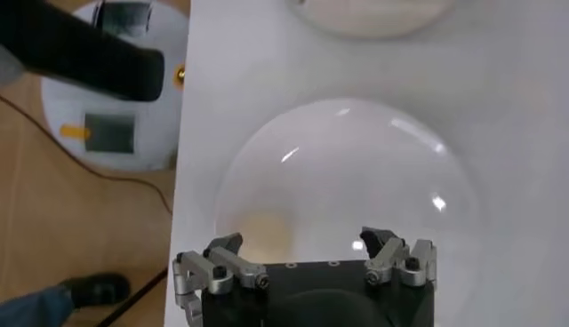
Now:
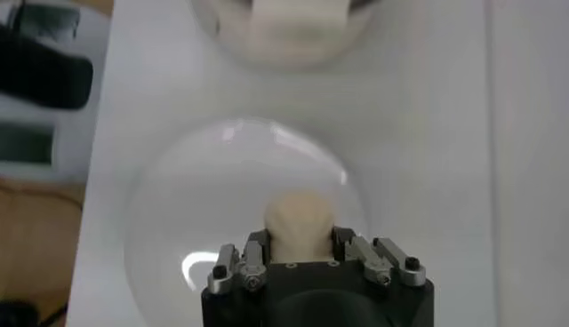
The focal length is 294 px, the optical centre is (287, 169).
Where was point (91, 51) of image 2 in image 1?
[162, 42]
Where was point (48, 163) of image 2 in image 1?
[131, 151]
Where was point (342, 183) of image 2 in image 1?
[445, 166]
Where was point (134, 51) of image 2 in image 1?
[215, 34]
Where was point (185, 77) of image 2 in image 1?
[267, 57]
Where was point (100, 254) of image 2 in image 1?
[193, 240]
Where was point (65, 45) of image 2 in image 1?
[139, 39]
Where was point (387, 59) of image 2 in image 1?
[497, 16]
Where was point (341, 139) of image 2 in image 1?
[442, 116]
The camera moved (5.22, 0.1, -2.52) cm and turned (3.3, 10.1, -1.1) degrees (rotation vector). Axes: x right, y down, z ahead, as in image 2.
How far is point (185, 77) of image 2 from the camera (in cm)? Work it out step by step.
Same point in image 1: (267, 57)
Lens distortion: small
Corrected for the turn = (267, 57) rotated by (-3.3, -10.1, 1.1) degrees = (217, 72)
Shift in x = 217 - 185 = 32 px
Pixels from centre = 217 - 287 = -70 px
Depth = (focal length * move right - pixels from centre * move ahead) / shift = (294 * 5.22 - (-70) * (-2.52)) / 32 = (1534.68 - 176.4) / 32 = 1358.28 / 32 = 42.4 cm
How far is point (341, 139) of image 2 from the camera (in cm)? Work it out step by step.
Same point in image 1: (442, 116)
Lens distortion: small
Corrected for the turn = (442, 116) rotated by (-3.3, -10.1, 1.1) degrees = (381, 139)
Shift in x = 381 - 341 = 40 px
Pixels from centre = 381 - 287 = 94 px
Depth = (focal length * move right - pixels from centre * move ahead) / shift = (294 * 5.22 - 94 * (-2.52)) / 40 = (1534.68 - (-236.88)) / 40 = 1771.56 / 40 = 44.3 cm
